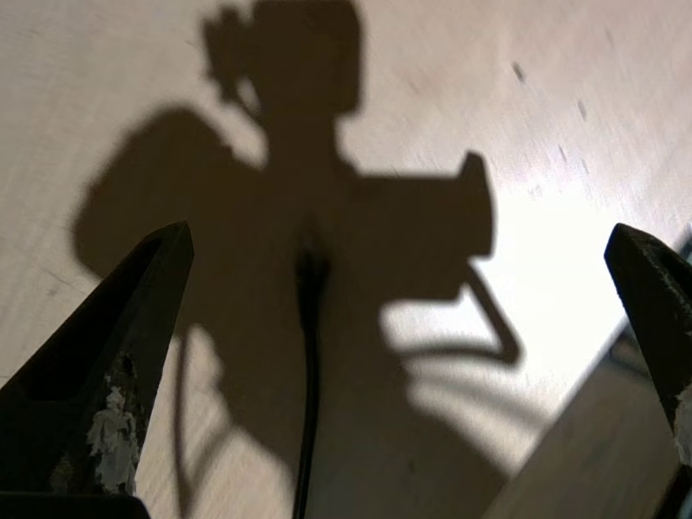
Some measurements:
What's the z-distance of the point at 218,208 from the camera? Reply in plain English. Maybe 27.8cm.
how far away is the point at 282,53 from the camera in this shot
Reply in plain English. Roughly 26.4cm from the viewpoint.
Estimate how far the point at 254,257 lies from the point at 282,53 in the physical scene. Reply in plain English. I get 10.0cm.
